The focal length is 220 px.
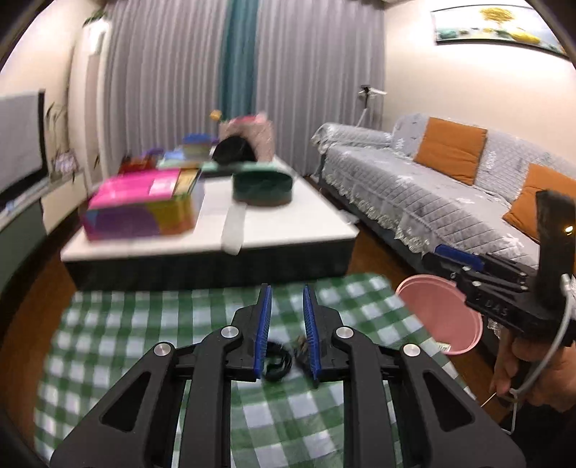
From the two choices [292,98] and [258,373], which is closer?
[258,373]

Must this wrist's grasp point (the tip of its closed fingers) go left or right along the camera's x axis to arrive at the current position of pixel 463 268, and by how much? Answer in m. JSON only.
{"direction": "right", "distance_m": 0.147}

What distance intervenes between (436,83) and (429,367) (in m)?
2.095

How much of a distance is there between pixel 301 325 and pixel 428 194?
75.1cm

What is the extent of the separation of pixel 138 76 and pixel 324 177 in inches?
79.25

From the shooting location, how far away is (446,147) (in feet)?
3.604

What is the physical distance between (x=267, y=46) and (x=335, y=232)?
2.126 meters

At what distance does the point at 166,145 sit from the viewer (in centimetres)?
174.7

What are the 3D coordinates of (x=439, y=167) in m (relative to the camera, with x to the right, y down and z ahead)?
(0.986, -0.435, 1.149)

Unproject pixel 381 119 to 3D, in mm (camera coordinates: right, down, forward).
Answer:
(1045, -1294, 2086)

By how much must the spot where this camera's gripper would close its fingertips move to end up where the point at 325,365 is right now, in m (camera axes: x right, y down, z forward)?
(0.013, 0.009, -0.066)

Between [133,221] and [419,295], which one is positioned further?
[419,295]

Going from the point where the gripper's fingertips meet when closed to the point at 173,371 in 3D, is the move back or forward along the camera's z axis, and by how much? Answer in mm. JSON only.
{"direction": "back", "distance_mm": 72}

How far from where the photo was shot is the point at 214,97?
5.449ft

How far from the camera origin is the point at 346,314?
356 millimetres

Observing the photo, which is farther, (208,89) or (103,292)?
(208,89)

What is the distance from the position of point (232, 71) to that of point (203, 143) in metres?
1.379

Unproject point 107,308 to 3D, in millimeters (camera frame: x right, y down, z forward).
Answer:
(-341, 139, 296)

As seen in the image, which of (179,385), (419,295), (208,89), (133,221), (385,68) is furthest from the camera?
(385,68)

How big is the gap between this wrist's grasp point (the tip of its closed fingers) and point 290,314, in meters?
0.244

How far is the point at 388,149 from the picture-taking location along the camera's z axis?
5.643 feet

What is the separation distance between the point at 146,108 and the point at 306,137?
163.2 centimetres

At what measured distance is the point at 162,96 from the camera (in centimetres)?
150.3

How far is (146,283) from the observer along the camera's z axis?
1.093 feet

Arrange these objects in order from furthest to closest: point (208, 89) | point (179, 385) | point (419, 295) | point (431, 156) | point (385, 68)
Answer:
point (385, 68), point (208, 89), point (431, 156), point (419, 295), point (179, 385)

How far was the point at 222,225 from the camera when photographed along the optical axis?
0.394 m

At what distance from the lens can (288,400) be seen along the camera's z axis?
8.72 inches
